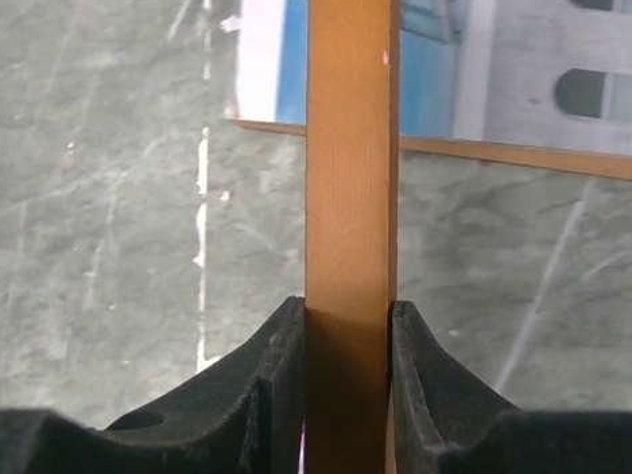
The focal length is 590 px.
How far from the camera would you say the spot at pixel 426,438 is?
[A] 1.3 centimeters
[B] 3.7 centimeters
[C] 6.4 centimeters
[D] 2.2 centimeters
C
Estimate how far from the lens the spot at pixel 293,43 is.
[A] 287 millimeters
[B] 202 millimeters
B
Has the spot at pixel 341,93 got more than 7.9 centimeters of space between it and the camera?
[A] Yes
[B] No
A
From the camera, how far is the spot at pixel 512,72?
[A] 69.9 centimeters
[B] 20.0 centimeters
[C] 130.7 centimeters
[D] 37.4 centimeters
B
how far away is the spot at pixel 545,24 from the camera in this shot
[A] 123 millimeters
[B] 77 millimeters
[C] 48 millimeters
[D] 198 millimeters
D
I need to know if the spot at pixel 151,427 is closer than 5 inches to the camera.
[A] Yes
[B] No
A
